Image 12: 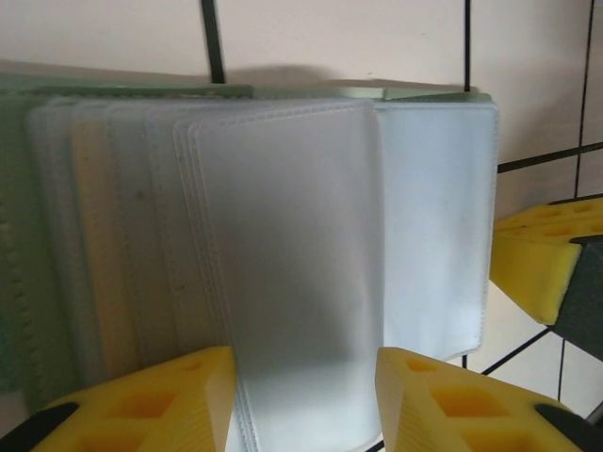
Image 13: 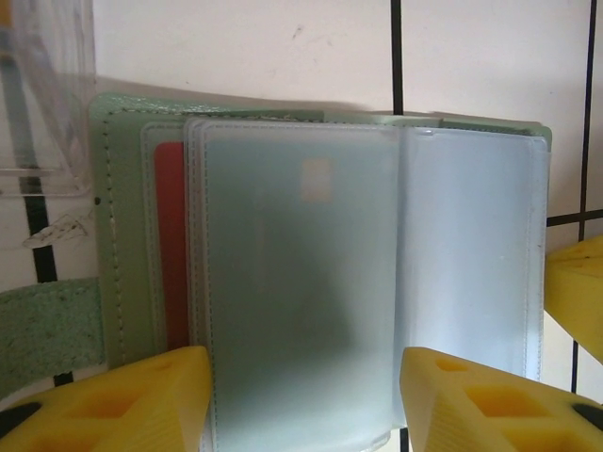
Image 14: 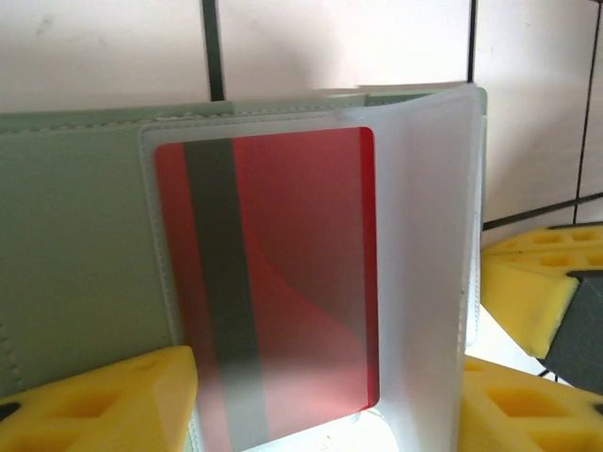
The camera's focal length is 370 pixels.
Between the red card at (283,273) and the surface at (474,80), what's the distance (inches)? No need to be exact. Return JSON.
{"result_in": 4}
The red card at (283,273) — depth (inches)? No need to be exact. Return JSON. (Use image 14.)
{"result_in": 4}
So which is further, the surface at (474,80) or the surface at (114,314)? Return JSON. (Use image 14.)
{"result": "surface at (474,80)"}
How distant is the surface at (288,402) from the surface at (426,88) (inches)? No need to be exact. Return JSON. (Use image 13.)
{"result_in": 4}
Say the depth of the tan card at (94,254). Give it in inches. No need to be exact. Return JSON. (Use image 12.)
{"result_in": 3}
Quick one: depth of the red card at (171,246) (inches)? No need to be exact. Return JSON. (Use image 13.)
{"result_in": 4}
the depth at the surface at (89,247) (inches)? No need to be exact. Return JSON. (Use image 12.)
{"result_in": 3}
